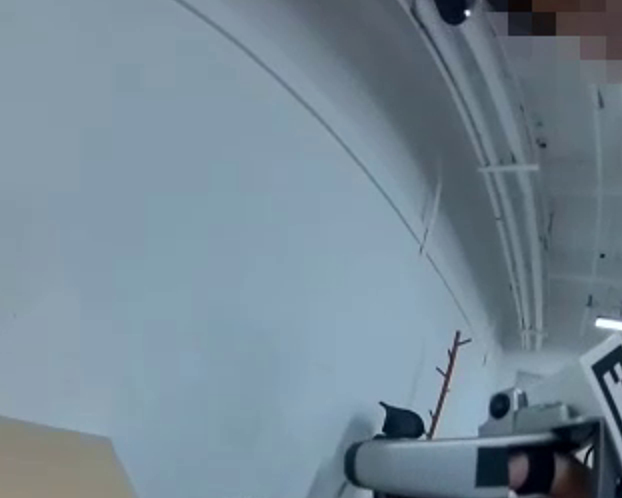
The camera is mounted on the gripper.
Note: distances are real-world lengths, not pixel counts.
the spot at pixel x=407, y=427 to the spot at pixel x=349, y=87 dist: 1.7 m
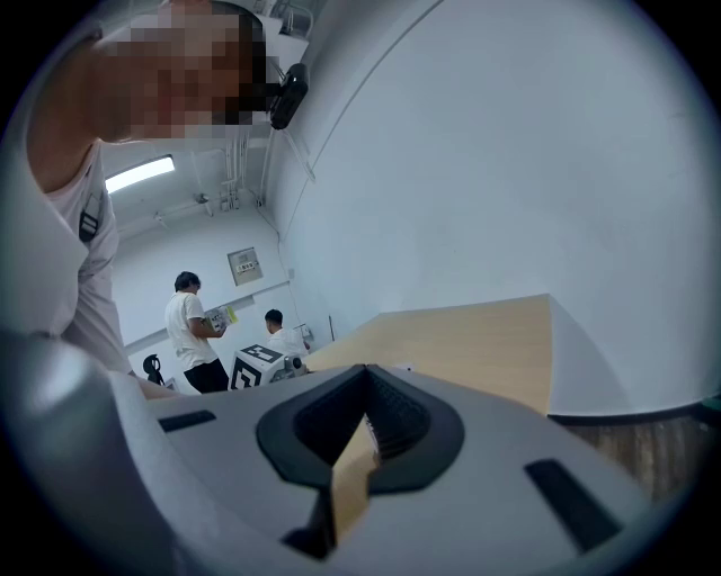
the spot at pixel x=322, y=170 to the spot at pixel x=274, y=278 dist: 1.9 m
